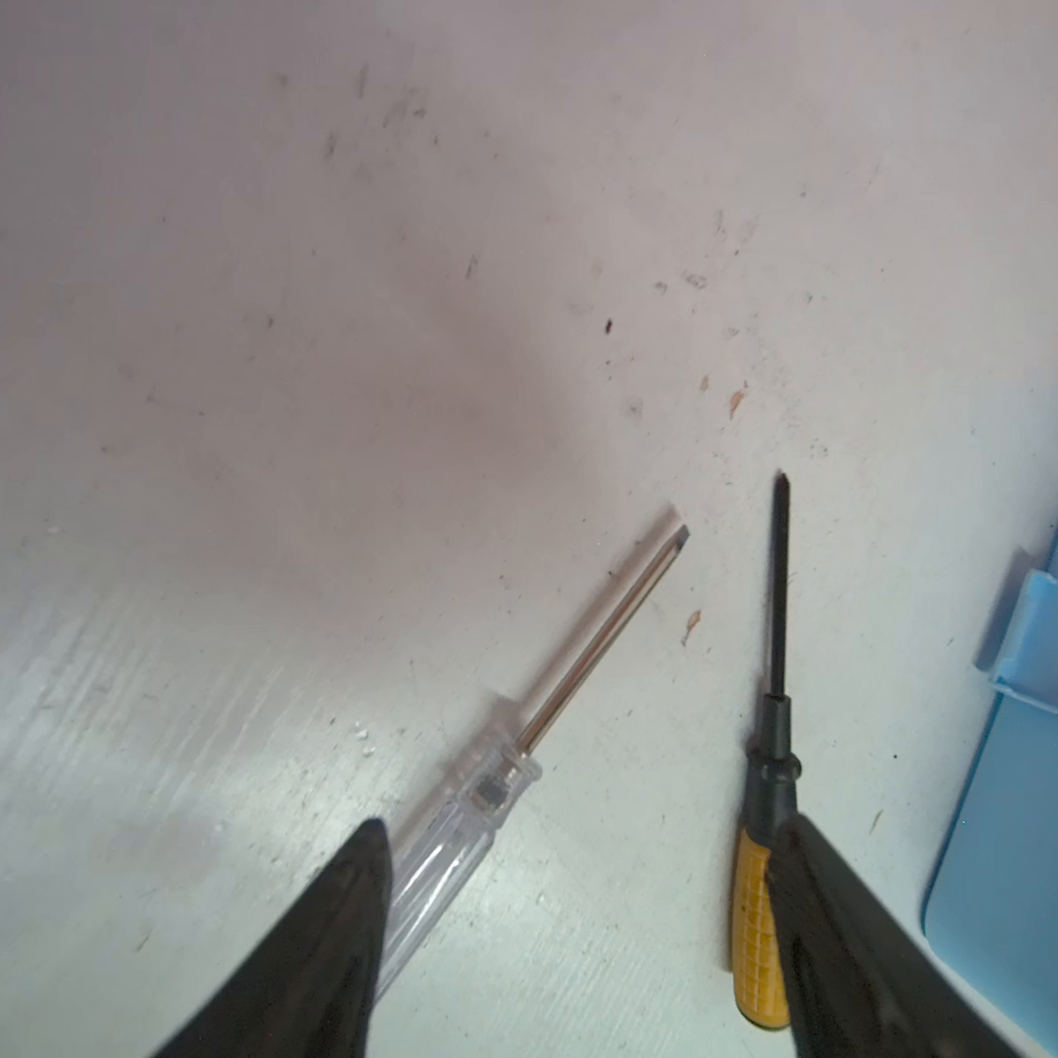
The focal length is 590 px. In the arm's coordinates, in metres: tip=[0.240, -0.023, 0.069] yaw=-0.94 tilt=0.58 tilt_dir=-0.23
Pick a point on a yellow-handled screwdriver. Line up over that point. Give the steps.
Yellow-handled screwdriver: pixel (769, 787)
Where the gripper would land: (462, 710)
Gap right in the picture ≈ 0.093 m
Gap up in the picture ≈ -0.037 m
Picture right, in the arm's axes = (cos(yaw), sin(yaw)) = (cos(-0.94), sin(-0.94)) = (0.590, -0.808)
Picture up, in the arm's axes = (-sin(yaw), cos(yaw)) = (0.808, 0.590)
Move = gap right × picture right + gap up × picture up = 0.093 × (0.590, -0.808) + (-0.037) × (0.808, 0.590) = (0.025, -0.097) m
Target = tip + move = (0.240, -0.023) + (0.025, -0.097) = (0.265, -0.120) m
Distance to move = √(0.025² + (-0.097)²) = 0.100 m
Lined up before the move (within 0.02 m)? 0.100 ≥ 0.02, so no
